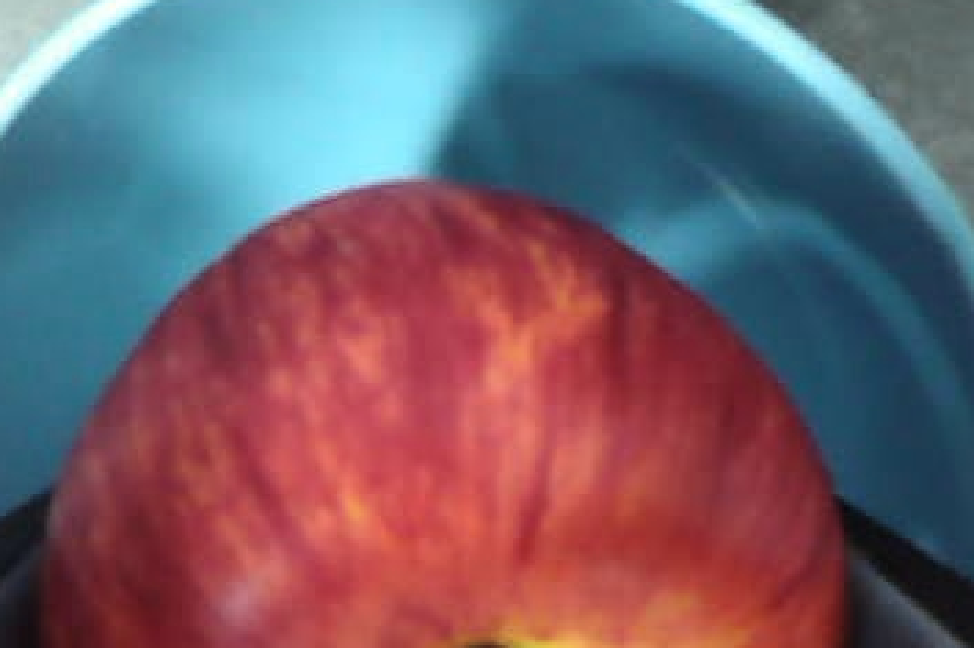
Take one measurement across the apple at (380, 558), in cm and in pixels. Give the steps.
True span ~ 6.5 cm
Edges: (45, 558), (842, 558)
Apparent span = 842 - 45 = 797 px
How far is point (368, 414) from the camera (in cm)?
8.8
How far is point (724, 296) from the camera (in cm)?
16.8
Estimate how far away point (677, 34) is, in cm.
13.0
